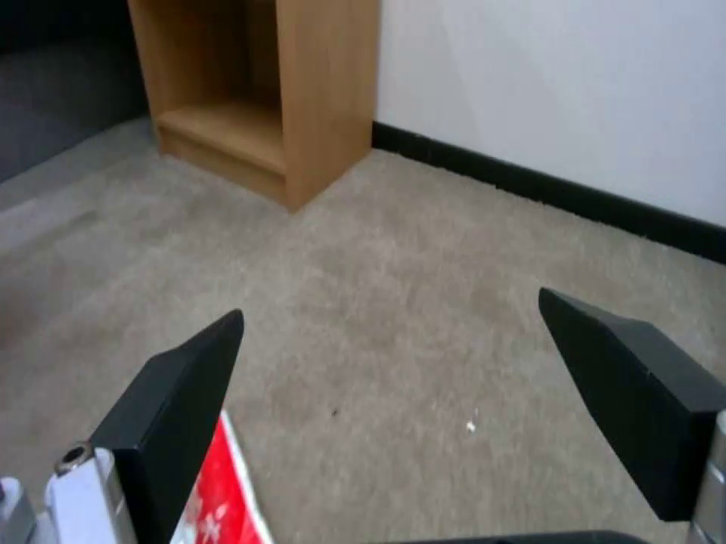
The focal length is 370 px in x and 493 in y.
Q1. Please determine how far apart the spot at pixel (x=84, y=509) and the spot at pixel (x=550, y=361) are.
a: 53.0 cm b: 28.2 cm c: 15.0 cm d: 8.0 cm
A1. a: 53.0 cm

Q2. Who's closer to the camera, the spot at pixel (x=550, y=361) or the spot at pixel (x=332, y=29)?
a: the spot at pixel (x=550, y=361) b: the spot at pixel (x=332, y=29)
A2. a: the spot at pixel (x=550, y=361)

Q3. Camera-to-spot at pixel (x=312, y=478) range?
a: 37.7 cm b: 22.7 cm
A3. a: 37.7 cm

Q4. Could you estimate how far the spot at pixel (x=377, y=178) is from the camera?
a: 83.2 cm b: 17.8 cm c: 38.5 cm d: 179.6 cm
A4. a: 83.2 cm

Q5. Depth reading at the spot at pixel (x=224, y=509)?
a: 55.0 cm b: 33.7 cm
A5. b: 33.7 cm

